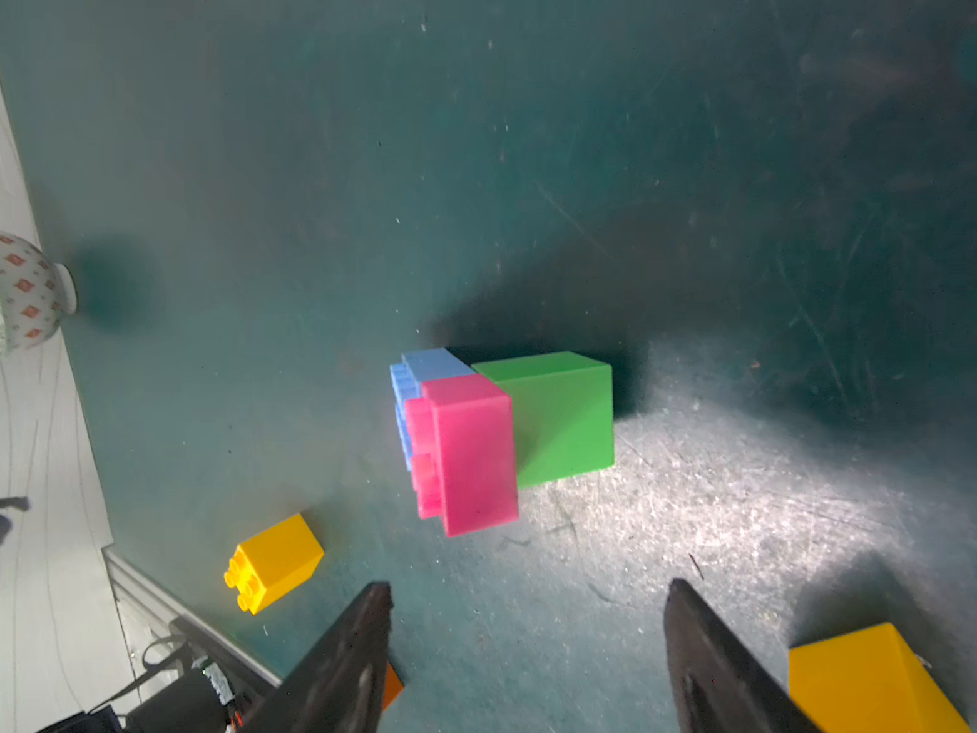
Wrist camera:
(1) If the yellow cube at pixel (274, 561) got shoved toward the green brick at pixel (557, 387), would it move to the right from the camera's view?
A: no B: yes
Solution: B
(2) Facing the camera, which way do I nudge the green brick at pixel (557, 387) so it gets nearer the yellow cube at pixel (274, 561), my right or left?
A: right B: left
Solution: A
